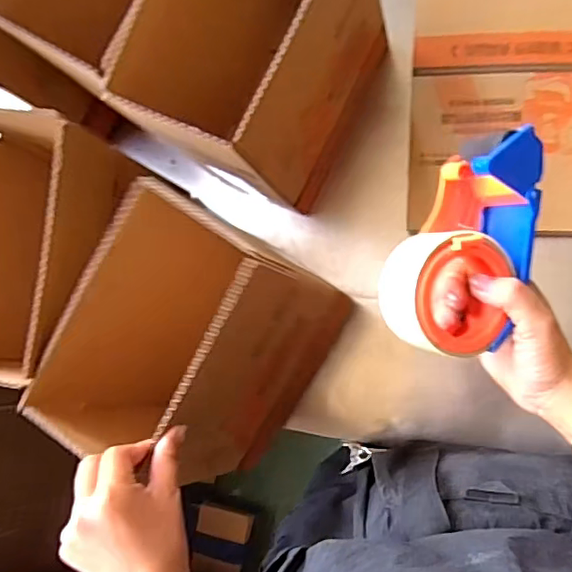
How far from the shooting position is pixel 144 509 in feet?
1.367

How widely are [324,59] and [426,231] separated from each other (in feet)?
0.826

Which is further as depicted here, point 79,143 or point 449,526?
point 79,143

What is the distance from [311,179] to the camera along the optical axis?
0.671 metres

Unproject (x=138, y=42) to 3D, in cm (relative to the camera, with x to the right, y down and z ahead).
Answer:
(-11.8, -20.3, 54.6)

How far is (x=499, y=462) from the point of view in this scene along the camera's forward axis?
458 millimetres

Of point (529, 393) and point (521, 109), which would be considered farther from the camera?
point (521, 109)

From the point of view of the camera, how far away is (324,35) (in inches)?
21.82

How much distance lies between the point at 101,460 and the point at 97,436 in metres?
0.177

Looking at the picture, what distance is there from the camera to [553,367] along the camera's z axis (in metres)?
0.356

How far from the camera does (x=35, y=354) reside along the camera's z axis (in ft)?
1.730

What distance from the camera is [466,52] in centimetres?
66.9

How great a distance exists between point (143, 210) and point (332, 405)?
0.318 metres

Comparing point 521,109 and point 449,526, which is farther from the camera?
point 521,109

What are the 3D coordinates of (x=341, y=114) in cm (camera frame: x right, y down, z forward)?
(6.9, -18.9, 66.6)

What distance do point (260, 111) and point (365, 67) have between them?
0.760 ft

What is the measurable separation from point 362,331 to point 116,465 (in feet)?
1.083

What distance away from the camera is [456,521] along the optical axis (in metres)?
0.374

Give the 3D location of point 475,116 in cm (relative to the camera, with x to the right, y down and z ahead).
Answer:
(22.3, -19.3, 65.3)

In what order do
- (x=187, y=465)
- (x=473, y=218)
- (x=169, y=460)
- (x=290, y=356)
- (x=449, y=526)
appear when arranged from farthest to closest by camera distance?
(x=290, y=356), (x=187, y=465), (x=169, y=460), (x=473, y=218), (x=449, y=526)

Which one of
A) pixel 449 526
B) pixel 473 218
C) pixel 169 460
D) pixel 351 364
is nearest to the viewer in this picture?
pixel 449 526

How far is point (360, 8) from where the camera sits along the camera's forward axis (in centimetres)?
60.1

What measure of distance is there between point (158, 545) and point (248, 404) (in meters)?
0.182
